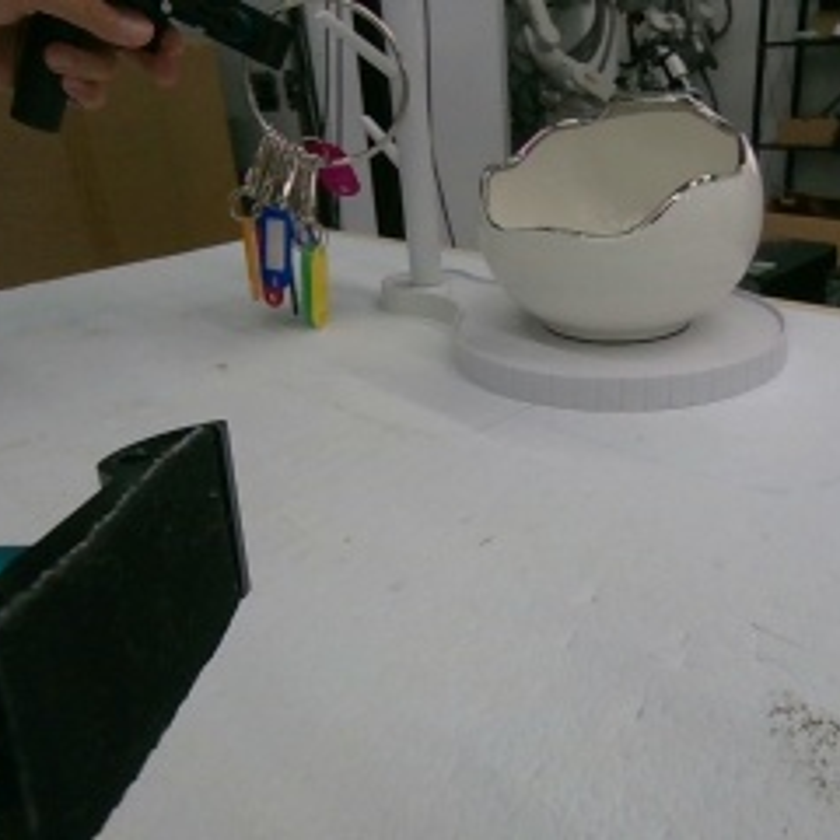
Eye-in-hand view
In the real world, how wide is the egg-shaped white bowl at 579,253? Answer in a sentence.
For the egg-shaped white bowl at 579,253, the width is 4.9 in.

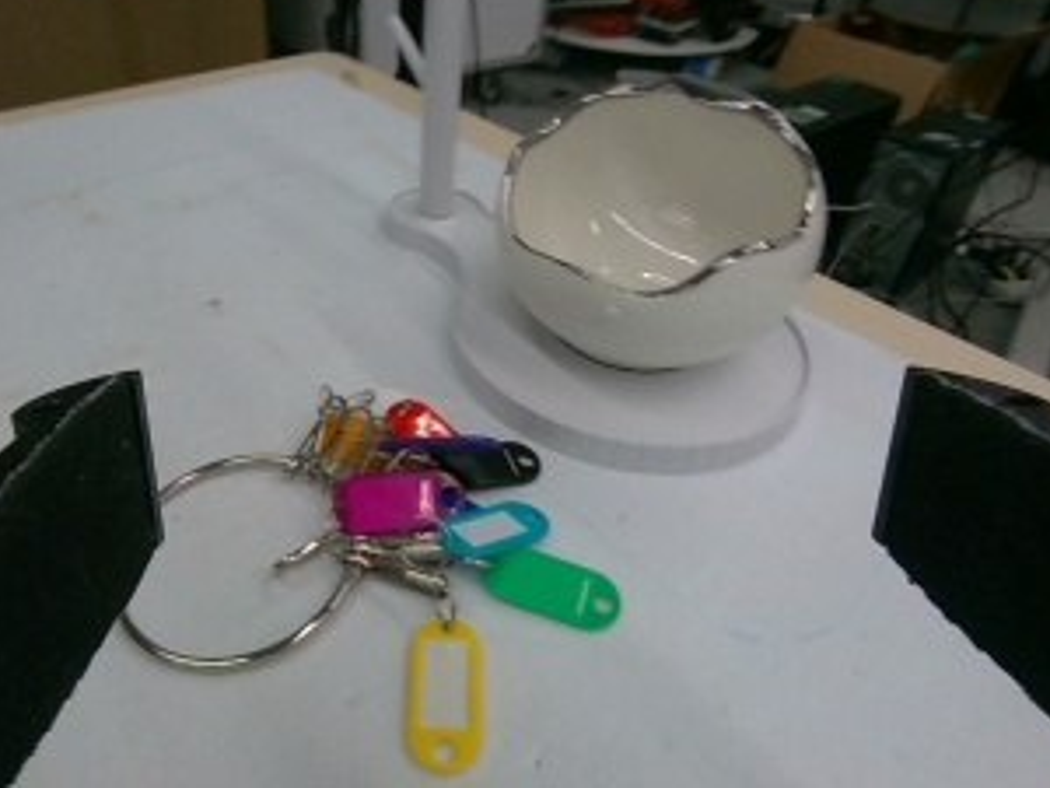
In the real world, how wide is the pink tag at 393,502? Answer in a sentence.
For the pink tag at 393,502, the width is 0.8 in.

